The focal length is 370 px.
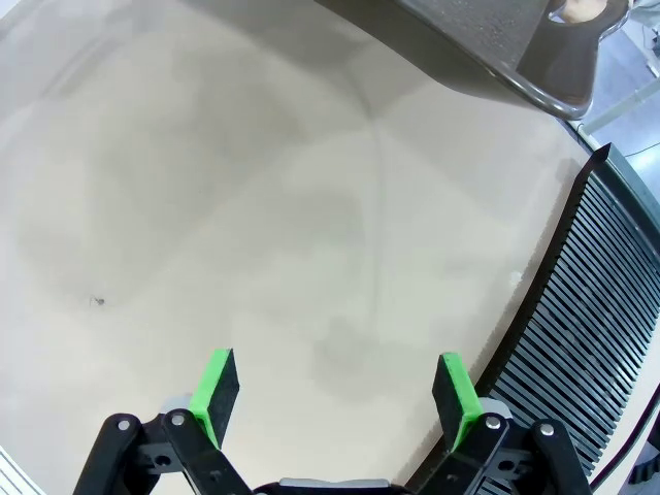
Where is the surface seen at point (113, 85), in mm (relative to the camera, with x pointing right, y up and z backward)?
(-192, 152, -263)

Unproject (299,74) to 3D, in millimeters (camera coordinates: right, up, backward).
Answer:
(-26, 156, -290)

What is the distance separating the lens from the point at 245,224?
0.264 metres

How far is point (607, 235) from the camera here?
289 millimetres

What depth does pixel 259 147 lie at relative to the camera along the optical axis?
27.4 cm

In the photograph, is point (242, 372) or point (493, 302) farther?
point (493, 302)

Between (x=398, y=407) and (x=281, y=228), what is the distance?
0.161 meters

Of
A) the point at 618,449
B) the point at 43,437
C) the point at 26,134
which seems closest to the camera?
the point at 43,437

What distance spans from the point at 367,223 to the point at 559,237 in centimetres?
18.0

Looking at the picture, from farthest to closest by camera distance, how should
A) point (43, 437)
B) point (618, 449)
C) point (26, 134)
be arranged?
point (618, 449) → point (26, 134) → point (43, 437)

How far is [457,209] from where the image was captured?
0.292 m

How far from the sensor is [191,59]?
0.278 metres

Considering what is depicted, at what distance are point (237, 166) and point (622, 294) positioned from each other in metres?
0.376

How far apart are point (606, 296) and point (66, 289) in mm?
469

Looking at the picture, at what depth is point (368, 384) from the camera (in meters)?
0.260

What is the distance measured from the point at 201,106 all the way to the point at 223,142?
0.040m

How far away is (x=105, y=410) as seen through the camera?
0.741 ft

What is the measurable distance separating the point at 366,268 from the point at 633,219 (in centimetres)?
30.1

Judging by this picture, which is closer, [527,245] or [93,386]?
[93,386]

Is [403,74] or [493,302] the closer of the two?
[493,302]

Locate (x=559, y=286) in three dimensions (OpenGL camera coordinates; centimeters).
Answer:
(19.4, -2.5, -27.1)

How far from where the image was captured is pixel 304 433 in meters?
0.247

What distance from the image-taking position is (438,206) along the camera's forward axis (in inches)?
11.40
